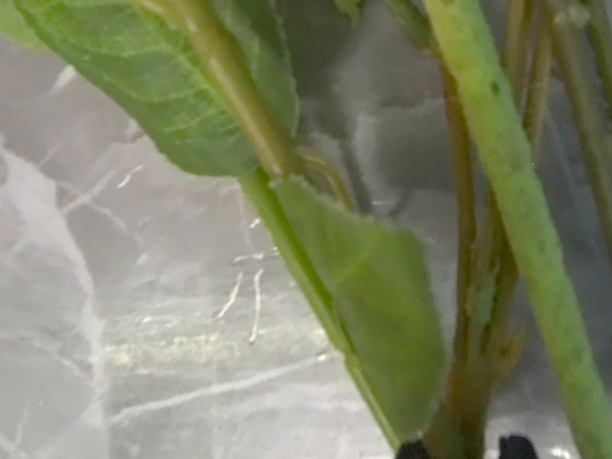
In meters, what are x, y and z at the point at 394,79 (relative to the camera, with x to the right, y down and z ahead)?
(0.016, -0.025, 0.109)

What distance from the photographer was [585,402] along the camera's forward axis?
85mm

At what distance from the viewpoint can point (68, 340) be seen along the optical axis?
0.484ft

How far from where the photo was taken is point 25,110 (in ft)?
0.45

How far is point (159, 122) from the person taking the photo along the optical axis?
0.342 ft

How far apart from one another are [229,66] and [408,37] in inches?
1.31

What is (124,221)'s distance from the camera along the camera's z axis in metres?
0.14

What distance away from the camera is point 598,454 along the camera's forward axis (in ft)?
0.28

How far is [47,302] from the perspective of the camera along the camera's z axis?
0.15 metres

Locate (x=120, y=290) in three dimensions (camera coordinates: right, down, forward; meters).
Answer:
(-0.033, 0.009, 0.140)

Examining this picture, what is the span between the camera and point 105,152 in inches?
5.28

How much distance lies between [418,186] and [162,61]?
0.05 meters

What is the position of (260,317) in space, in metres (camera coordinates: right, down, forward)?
(-0.007, 0.014, 0.131)

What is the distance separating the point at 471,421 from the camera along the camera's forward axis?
0.10 meters

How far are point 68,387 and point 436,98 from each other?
0.09 m

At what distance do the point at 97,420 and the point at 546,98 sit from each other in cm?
10.7
